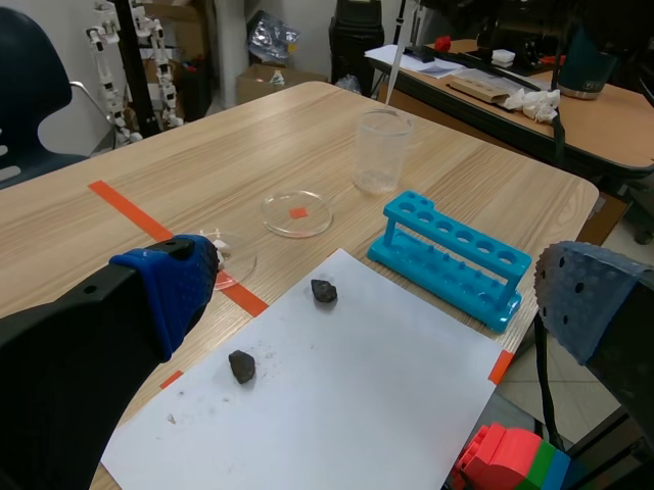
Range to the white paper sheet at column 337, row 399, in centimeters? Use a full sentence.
The distance from the camera to the white paper sheet at column 337, row 399 is 34.1 cm.
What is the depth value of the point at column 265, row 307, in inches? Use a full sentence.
The camera sees the point at column 265, row 307 at a depth of 16.1 in.
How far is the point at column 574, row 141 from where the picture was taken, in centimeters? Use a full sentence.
The point at column 574, row 141 appears at a camera distance of 78.1 cm.
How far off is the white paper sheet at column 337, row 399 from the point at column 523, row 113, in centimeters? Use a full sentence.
The 3D distance between the point at column 523, row 113 and the white paper sheet at column 337, row 399 comes to 78.9 cm.
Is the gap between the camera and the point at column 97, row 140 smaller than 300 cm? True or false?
true
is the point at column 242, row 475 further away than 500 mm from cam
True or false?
false
